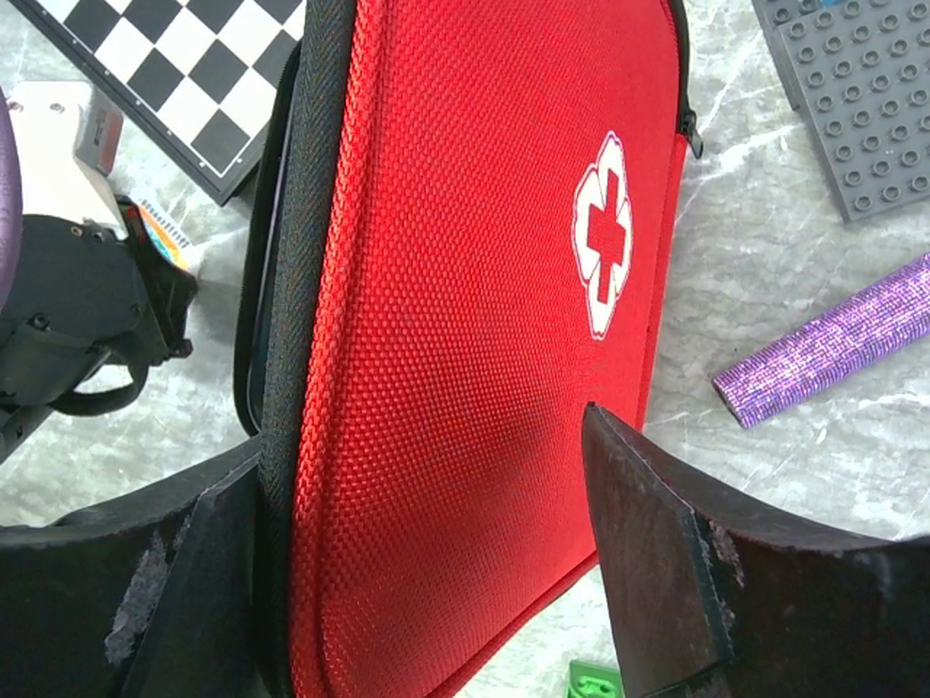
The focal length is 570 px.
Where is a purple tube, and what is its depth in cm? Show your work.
Location: (887, 316)
Endpoints: (820, 316), (852, 373)
Apparent span = √((852 − 820)² + (373 − 316)²) = 65 px
Real span ≈ 3.7 cm
Distance from the camera = focal length × real span ÷ apparent span = 570 × 3.7 ÷ 65 = 32.4 cm
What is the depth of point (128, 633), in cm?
6.4
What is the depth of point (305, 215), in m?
0.097
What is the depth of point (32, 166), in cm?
25.2
